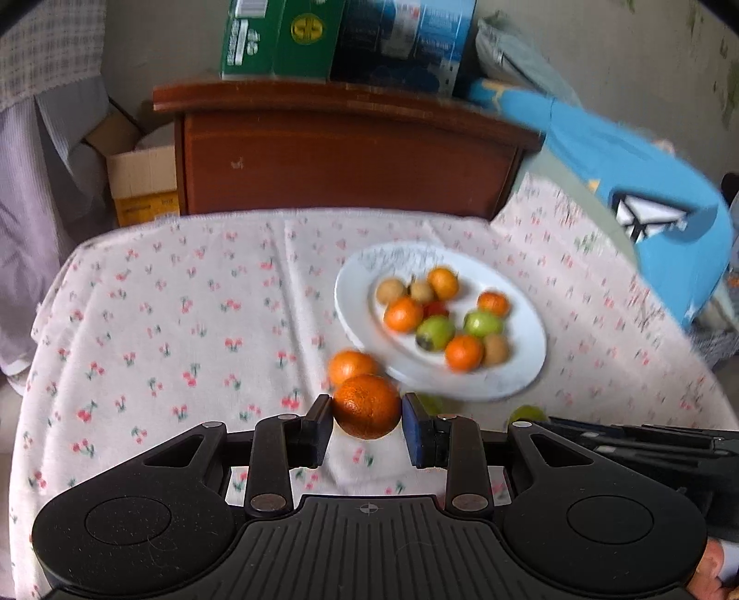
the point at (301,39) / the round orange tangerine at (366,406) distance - 13.1 inches
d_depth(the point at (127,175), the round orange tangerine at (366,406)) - 9.5 inches
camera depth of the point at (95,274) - 10.5 inches
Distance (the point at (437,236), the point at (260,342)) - 10.7 inches
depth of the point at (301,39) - 9.7 inches
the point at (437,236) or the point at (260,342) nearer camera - the point at (260,342)
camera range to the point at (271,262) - 12.9 inches
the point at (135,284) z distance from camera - 10.7 inches
